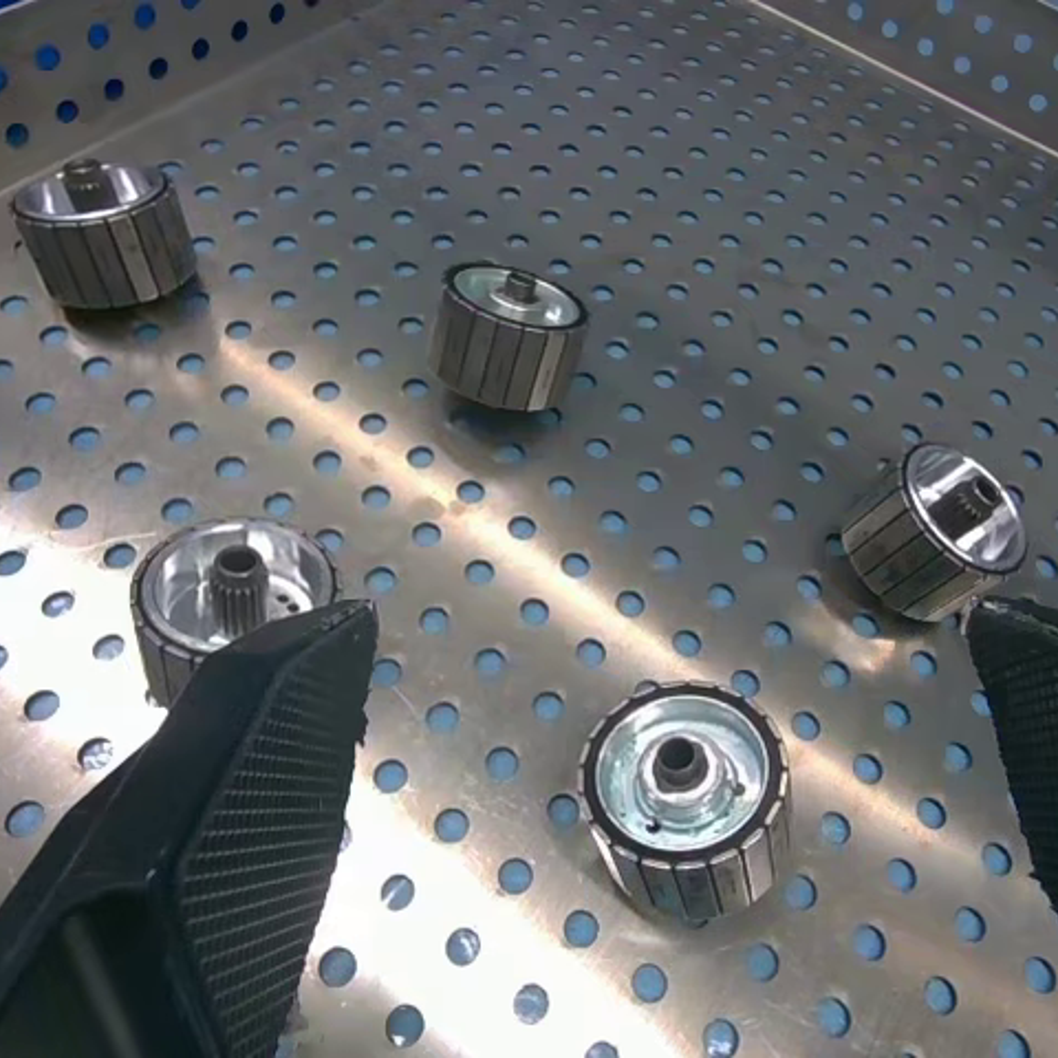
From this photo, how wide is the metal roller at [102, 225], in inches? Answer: Maybe 1.5 in.
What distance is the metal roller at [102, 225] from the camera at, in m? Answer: Roughly 0.209 m from the viewpoint.
